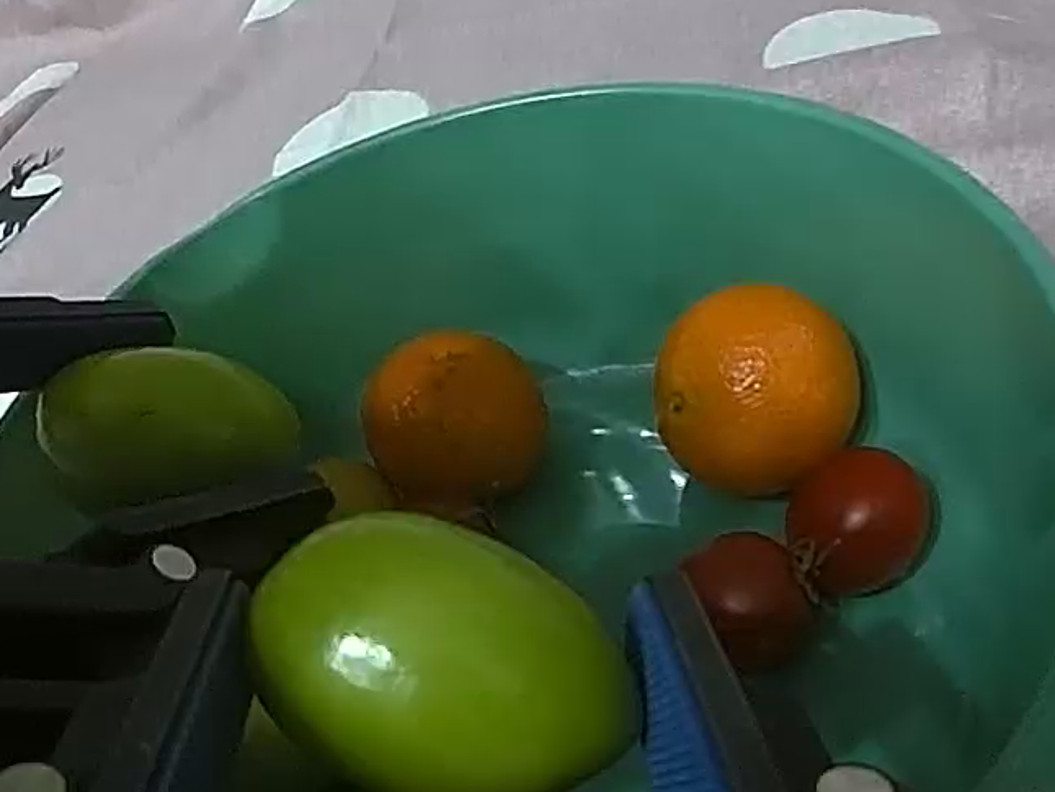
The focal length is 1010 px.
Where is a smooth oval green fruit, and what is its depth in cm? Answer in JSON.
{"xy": [422, 654], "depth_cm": 10.0}
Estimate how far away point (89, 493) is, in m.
0.173
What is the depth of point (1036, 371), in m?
0.140
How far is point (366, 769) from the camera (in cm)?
10.0
